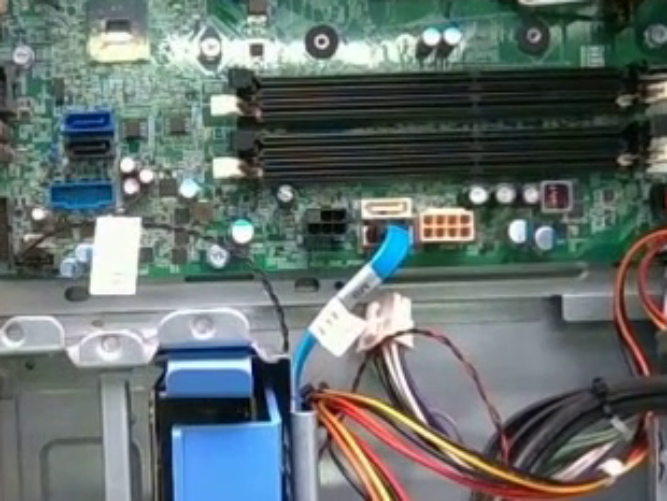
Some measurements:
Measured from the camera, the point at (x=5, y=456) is 300 millimetres away.
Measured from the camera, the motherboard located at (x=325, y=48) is 310 millimetres away.
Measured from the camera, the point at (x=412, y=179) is 310 millimetres away.
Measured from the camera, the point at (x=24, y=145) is 293 millimetres away.
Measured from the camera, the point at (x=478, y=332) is 324 millimetres away.
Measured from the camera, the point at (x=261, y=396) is 169 millimetres away.
